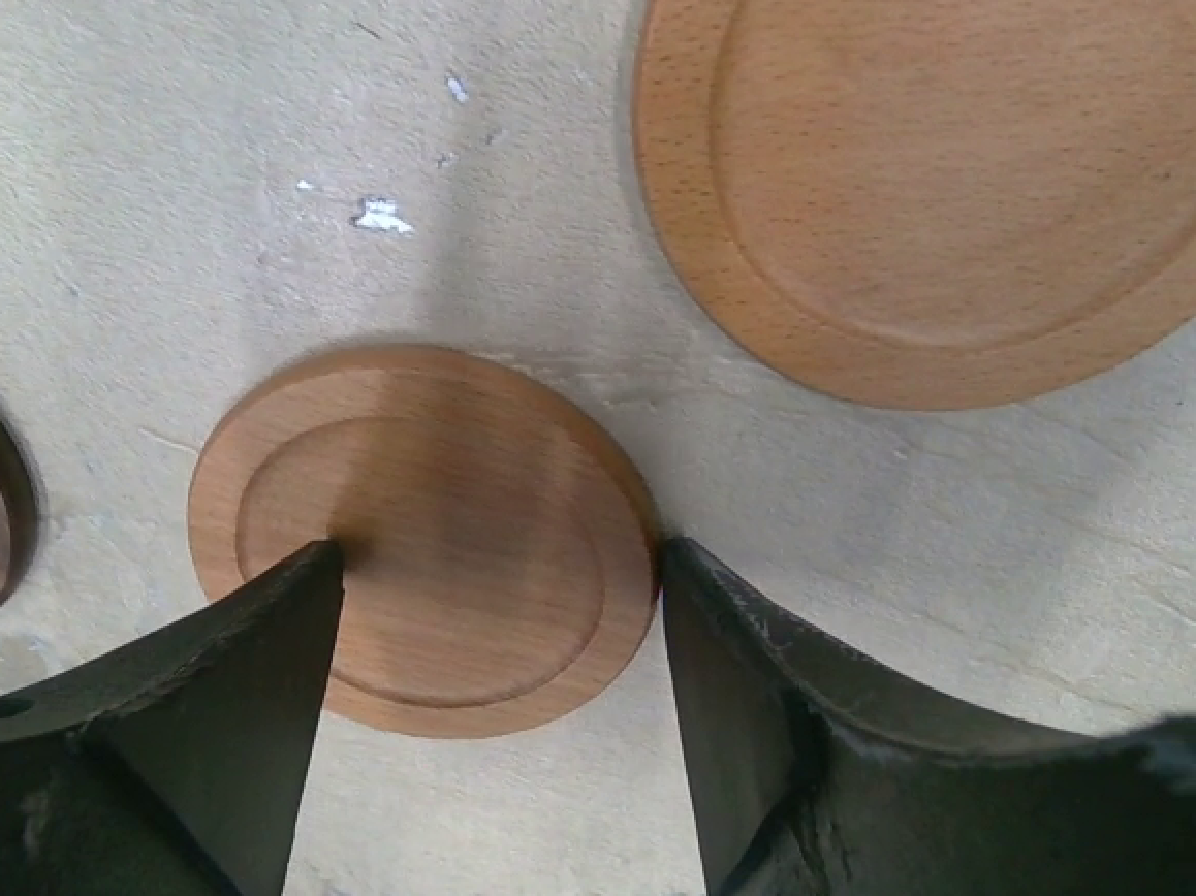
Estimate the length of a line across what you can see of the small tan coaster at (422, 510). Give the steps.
True span ≈ 8.9 cm
Opposite edges: (262, 382), (600, 692)
Span in pixels = √((600 - 262)² + (692 - 382)²) = 459 px
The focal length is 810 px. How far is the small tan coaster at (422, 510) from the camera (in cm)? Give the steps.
Distance = focal length × true span / span in pixels = 810 × 8.9 / 459 = 15.7 cm
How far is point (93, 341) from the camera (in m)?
0.141
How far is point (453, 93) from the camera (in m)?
0.114
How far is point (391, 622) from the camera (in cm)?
15.9
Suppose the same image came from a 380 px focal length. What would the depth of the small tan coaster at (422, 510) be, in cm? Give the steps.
Distance = focal length × true span / span in pixels = 380 × 8.9 / 459 = 7.4 cm
